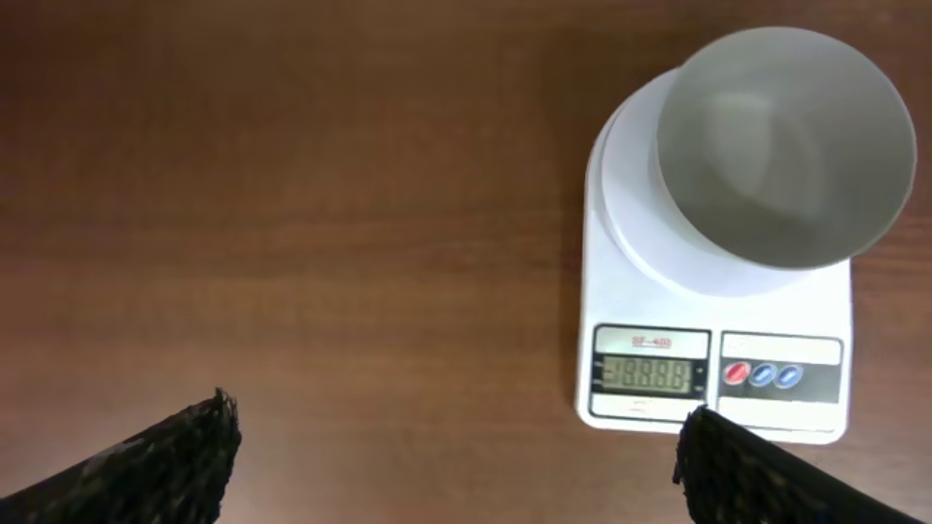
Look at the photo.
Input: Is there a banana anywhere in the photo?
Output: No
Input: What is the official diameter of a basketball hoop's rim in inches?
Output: A standard basketball rim is 18 inches in diameter.
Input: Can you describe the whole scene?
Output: A white digital kitchen scale with a pale, empty bowl on top sits on the right side of a brown wooden surface. The rest of the surface is bare, and two dark gripper fingers reach in from the bottom of the view.
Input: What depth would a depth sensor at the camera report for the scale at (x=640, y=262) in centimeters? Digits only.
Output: 26.9
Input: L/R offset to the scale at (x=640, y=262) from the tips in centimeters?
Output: 9.9 to the right
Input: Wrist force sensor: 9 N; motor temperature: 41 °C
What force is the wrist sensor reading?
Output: The wrist sensor is reading a force of 9 N.
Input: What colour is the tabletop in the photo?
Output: Brown
